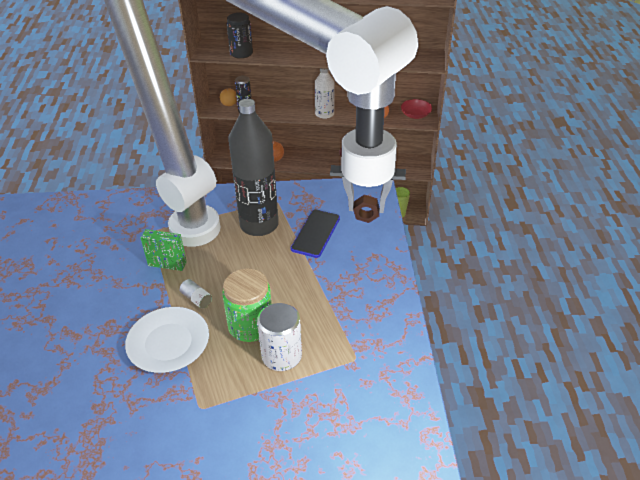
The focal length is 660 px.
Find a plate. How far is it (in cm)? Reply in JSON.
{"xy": [167, 339], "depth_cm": 124.3}
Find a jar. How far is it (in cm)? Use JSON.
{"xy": [245, 302], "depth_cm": 116.2}
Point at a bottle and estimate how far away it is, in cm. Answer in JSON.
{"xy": [253, 172], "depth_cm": 133.2}
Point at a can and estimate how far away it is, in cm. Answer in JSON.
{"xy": [280, 336], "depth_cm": 111.8}
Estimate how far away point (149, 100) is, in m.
1.233
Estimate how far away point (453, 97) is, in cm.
330.1
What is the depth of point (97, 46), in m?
3.750
